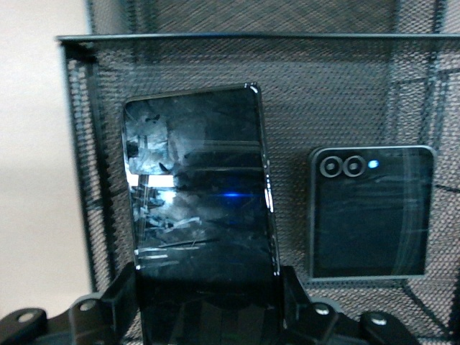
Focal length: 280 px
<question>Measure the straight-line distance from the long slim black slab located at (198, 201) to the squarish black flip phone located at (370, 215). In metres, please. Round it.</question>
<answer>I'd say 0.10 m.</answer>
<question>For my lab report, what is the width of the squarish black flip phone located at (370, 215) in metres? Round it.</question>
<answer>roughly 0.07 m</answer>
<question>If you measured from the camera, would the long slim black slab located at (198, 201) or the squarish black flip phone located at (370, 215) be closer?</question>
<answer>the long slim black slab</answer>
